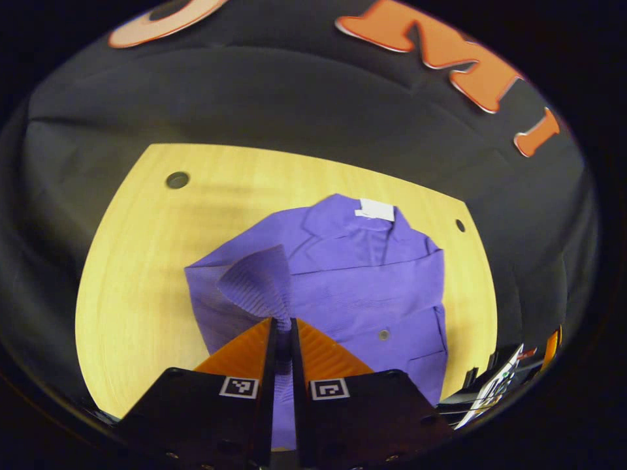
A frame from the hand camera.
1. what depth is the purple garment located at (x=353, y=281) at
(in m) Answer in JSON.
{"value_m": 0.384}
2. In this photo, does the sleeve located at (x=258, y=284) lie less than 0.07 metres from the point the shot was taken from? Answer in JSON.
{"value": false}
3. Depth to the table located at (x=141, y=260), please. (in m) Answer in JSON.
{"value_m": 0.278}
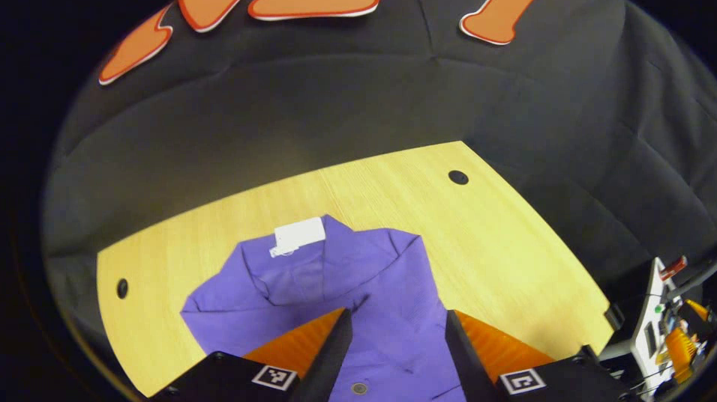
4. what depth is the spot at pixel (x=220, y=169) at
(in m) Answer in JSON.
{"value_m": 0.399}
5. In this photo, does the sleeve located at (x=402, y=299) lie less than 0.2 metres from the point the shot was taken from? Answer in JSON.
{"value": false}
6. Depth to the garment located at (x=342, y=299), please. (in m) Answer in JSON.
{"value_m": 0.358}
